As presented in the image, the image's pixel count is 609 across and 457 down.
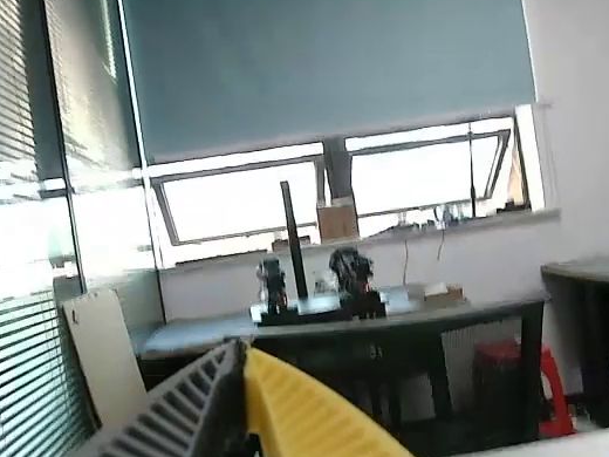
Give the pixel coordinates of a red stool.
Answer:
(555, 390)

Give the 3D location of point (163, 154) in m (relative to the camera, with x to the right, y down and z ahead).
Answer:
(-0.588, -0.310, 2.191)

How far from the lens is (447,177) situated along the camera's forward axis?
227.9cm

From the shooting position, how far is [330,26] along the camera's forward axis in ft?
7.259

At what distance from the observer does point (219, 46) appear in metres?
2.211

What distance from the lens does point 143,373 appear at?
5.720 feet

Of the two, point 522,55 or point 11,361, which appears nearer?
point 11,361

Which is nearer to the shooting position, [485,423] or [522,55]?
[485,423]

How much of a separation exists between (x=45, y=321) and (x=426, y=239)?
1.527 meters

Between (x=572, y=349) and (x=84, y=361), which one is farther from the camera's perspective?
(x=572, y=349)

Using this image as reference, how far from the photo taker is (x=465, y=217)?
2.263m

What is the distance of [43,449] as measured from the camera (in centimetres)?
102.0

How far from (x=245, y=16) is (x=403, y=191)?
0.978 metres

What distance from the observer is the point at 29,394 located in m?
0.995

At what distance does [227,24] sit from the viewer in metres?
2.214

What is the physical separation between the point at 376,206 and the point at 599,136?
92.5 centimetres

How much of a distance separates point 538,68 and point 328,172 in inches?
36.97

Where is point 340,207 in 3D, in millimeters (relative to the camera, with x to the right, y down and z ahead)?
(150, -86, 2244)
